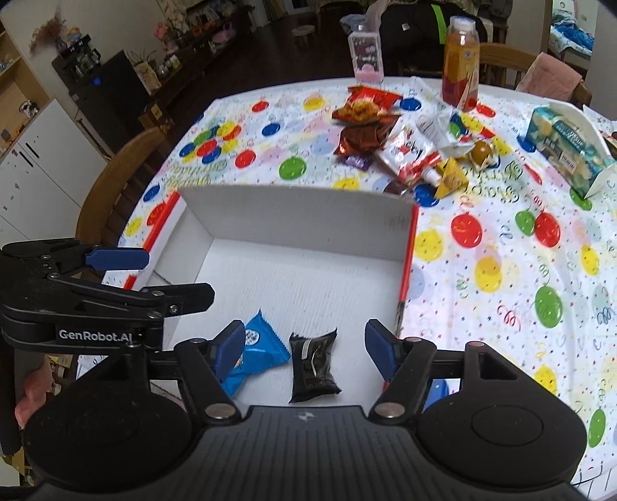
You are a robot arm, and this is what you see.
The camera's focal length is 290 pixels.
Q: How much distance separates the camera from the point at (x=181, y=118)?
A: around 217.9 cm
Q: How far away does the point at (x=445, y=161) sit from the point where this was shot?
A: around 33.7 cm
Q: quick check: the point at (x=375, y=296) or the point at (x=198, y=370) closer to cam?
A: the point at (x=198, y=370)
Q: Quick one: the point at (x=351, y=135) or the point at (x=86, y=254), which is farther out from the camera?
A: the point at (x=351, y=135)
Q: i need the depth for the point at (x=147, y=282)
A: around 29.2 cm
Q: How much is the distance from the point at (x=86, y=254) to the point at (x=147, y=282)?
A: around 12.4 cm
